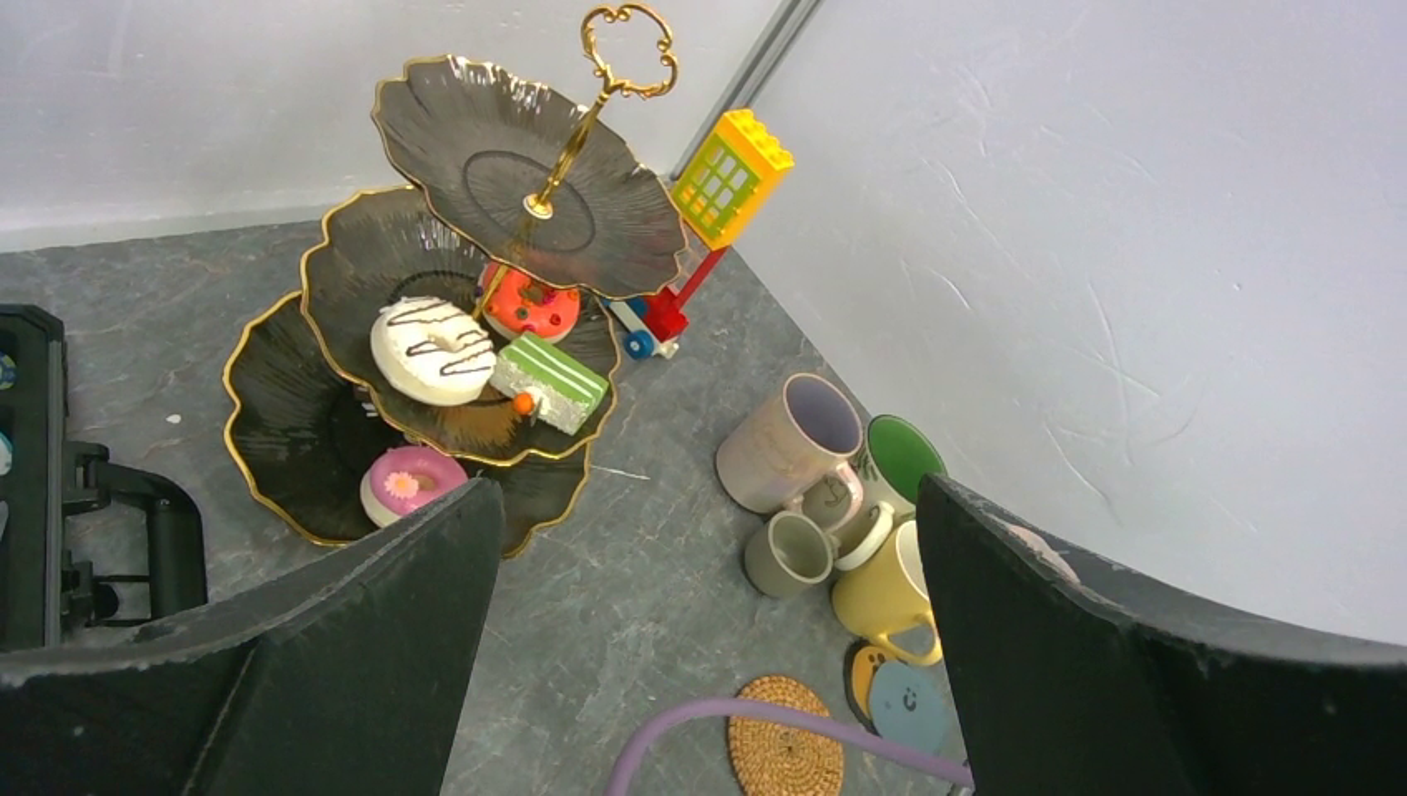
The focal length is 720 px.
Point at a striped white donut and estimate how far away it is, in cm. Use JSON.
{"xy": [430, 349], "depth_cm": 39.4}
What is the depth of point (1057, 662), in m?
0.09
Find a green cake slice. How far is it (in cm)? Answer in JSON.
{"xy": [555, 378], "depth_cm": 44.2}
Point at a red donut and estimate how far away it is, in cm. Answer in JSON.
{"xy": [531, 307], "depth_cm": 46.8}
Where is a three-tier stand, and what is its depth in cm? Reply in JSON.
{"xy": [483, 165], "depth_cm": 38.0}
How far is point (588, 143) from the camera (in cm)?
42.8
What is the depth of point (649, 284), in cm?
37.9
